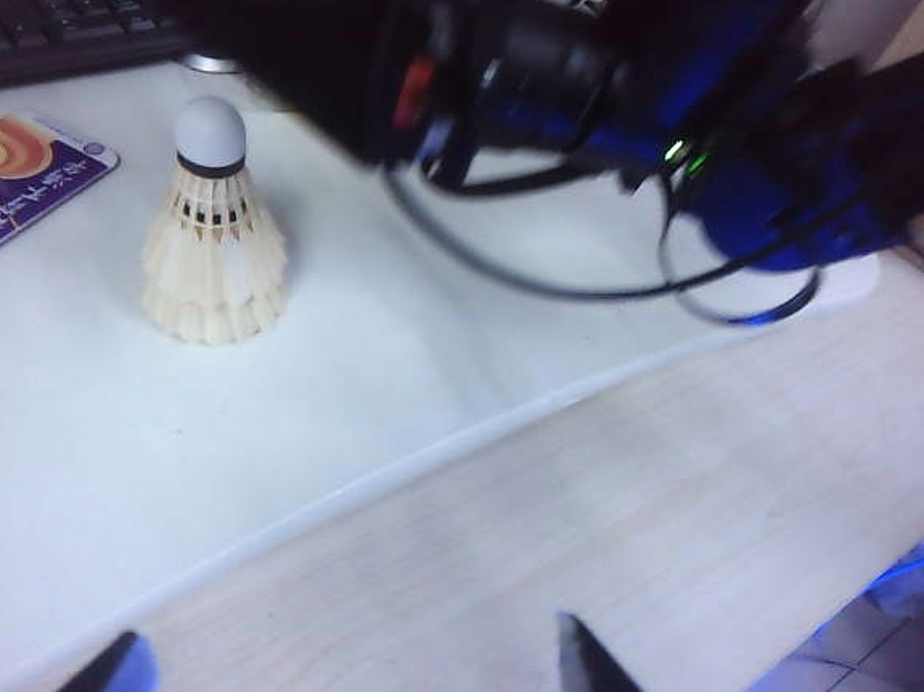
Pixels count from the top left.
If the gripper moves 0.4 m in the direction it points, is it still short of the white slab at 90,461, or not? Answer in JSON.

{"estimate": false}

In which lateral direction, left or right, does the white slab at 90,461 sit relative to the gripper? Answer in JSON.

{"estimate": "left"}

